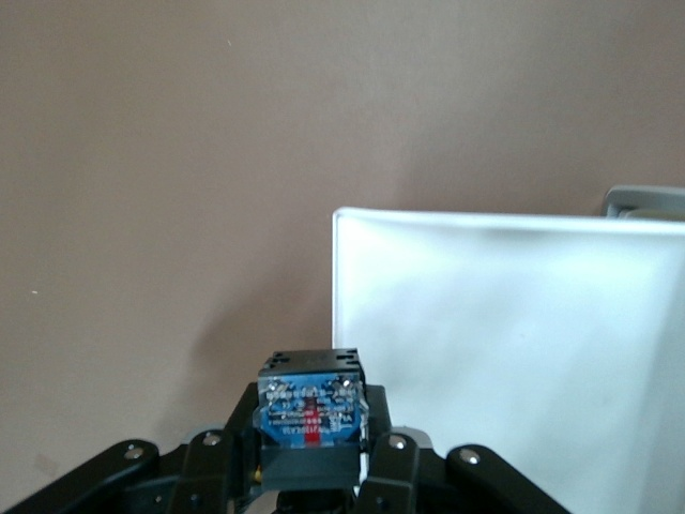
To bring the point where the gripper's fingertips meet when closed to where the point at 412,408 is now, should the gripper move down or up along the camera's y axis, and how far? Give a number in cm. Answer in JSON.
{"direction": "down", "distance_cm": 6.3}

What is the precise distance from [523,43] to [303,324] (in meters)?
0.30

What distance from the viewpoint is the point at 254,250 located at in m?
0.39

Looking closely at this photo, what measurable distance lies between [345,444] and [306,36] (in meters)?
0.32

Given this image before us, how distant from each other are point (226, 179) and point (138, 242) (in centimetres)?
11.3

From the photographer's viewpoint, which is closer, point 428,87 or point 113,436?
point 428,87

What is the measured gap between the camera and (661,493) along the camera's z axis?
0.33 m

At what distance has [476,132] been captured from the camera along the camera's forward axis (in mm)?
333

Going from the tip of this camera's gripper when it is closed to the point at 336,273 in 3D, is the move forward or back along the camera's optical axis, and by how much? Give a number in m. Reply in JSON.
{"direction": "forward", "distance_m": 0.136}

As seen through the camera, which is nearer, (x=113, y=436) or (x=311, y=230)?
(x=311, y=230)

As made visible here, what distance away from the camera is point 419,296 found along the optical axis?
12.12 inches

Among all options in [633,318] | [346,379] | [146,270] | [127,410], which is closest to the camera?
[346,379]

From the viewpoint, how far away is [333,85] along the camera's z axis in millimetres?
342

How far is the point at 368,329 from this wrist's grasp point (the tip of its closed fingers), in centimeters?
15.4

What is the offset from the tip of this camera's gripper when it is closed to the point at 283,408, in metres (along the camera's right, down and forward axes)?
(-0.009, -0.012, -0.032)

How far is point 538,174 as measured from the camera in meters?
0.33

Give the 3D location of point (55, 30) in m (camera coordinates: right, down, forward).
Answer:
(-0.259, -0.204, 0.367)

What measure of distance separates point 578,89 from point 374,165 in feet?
0.55

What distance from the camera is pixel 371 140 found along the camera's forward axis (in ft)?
1.14

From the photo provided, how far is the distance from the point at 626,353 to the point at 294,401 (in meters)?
0.29

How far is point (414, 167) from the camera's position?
34.7 cm

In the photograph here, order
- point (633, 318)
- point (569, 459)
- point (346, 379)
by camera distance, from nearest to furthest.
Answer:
1. point (346, 379)
2. point (633, 318)
3. point (569, 459)

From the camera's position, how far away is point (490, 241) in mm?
294

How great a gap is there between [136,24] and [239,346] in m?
0.30

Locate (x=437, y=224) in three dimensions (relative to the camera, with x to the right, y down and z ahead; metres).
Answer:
(0.064, -0.024, 0.287)

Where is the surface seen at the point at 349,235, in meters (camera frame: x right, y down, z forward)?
(0.003, -0.017, 0.292)
